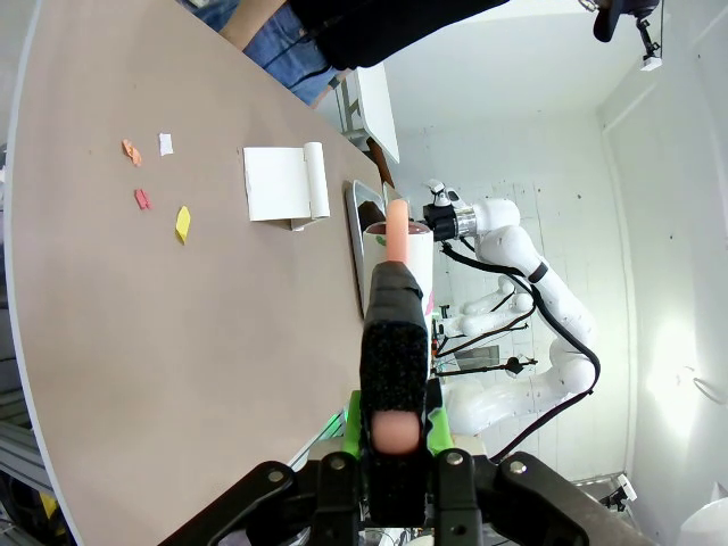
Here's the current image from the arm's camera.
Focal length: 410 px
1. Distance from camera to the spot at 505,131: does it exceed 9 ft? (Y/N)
Y
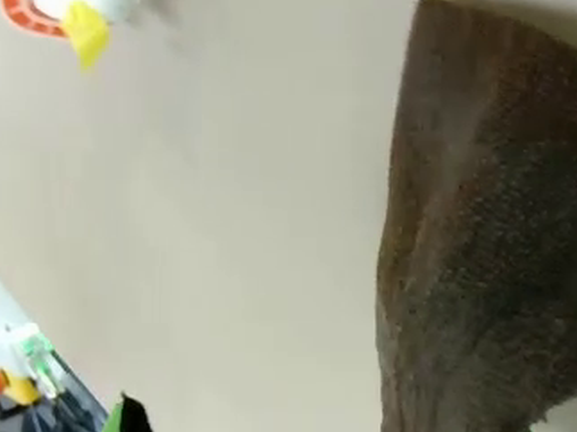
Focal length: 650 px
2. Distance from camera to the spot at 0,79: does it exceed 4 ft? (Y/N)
N
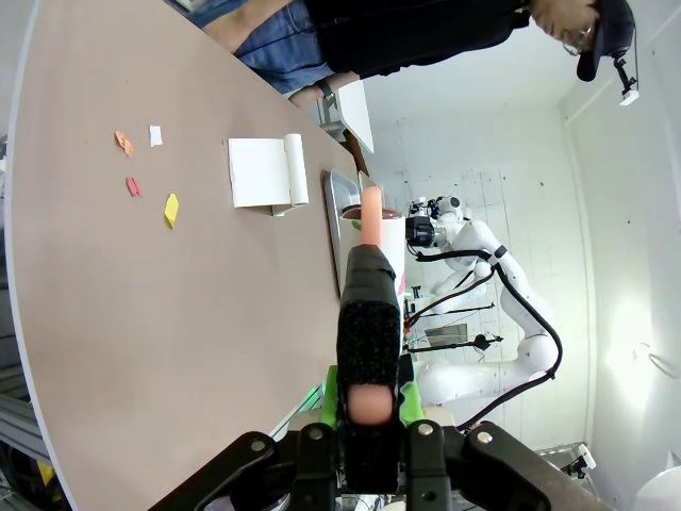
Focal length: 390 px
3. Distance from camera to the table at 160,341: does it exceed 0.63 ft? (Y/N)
Y
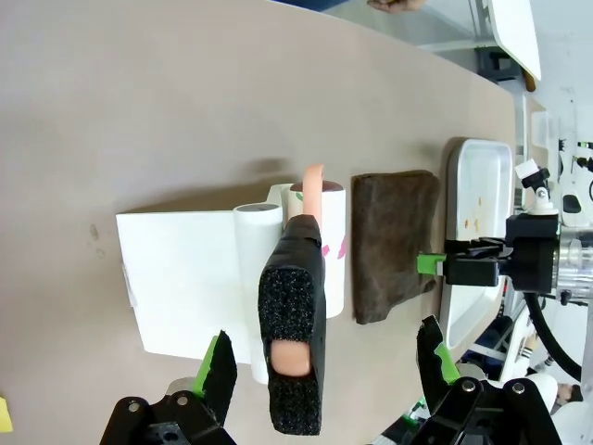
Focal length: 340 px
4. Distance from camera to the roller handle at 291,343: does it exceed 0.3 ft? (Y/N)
Y
